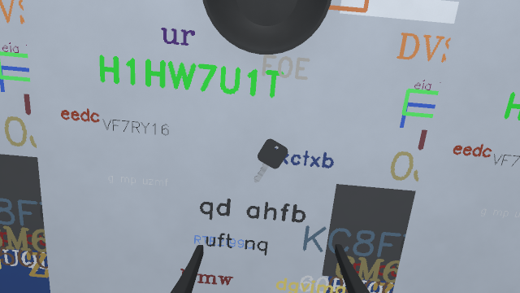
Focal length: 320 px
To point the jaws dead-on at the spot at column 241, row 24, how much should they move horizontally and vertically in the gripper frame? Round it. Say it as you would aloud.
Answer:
one inch to the left; five inches up
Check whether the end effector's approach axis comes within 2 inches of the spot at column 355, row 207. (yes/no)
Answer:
no
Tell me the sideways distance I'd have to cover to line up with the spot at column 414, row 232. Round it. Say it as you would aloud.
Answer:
six inches to the right
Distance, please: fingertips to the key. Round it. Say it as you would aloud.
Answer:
seven inches
